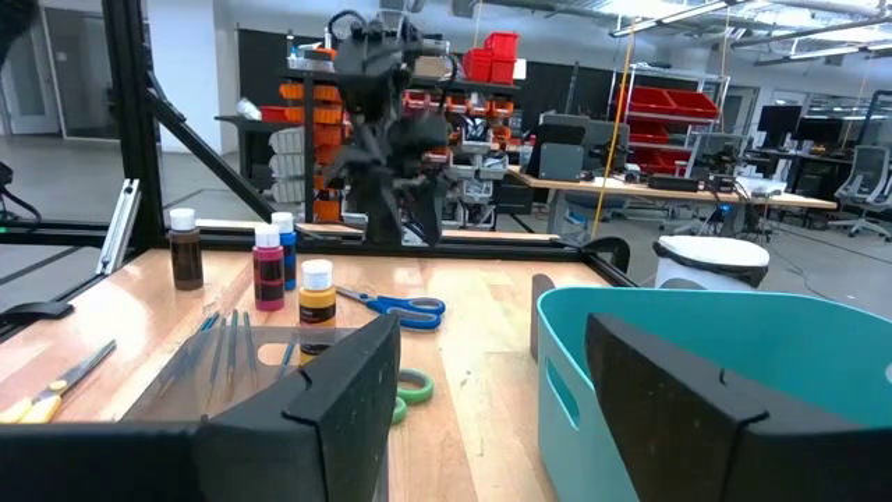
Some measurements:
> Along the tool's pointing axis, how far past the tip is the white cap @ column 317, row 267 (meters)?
Something like 0.300 m.
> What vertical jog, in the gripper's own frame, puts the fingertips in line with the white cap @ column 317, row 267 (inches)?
Shift 4.2 in down.
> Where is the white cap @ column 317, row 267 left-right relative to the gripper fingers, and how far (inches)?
Best guess: 5.4 in to the left.
